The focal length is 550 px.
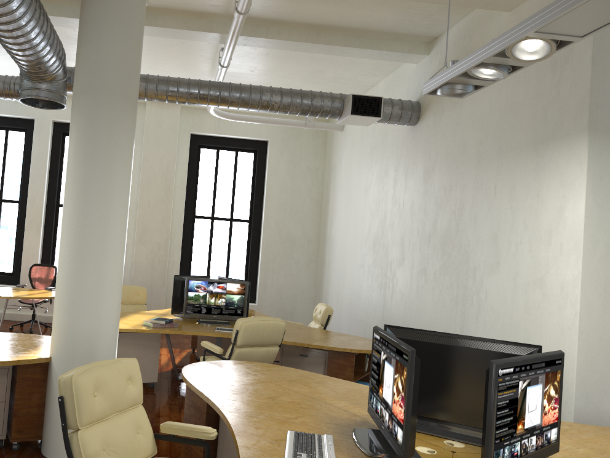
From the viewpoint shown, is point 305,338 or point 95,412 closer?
point 95,412

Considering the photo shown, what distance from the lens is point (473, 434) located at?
3.18m

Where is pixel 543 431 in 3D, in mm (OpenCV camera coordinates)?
(1102, 956, 2840)

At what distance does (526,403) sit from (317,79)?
269 inches

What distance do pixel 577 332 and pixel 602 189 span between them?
109 centimetres

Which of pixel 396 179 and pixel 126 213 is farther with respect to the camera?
pixel 396 179

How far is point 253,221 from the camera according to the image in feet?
36.4

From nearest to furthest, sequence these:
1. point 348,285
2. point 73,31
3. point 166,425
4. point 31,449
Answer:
point 166,425 → point 31,449 → point 73,31 → point 348,285

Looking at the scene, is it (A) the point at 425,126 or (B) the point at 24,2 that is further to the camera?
(A) the point at 425,126

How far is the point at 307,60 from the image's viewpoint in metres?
7.90

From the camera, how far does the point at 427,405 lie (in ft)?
10.7

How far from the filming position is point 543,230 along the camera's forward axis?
16.2 ft

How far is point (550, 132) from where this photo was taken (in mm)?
4974

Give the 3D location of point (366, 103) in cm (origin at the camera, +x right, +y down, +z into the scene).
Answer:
(73, -153, 695)

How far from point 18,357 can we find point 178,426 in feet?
5.34

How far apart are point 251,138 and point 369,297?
4.35 meters

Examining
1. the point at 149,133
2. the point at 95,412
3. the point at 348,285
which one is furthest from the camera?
the point at 149,133

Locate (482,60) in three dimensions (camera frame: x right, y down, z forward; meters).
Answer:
(1.01, -0.99, 3.44)

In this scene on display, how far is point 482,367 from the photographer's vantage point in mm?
3188

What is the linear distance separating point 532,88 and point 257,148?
6.60 m

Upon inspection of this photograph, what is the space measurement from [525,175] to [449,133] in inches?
58.6

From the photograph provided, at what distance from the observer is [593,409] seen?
178 inches

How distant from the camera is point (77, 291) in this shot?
384cm
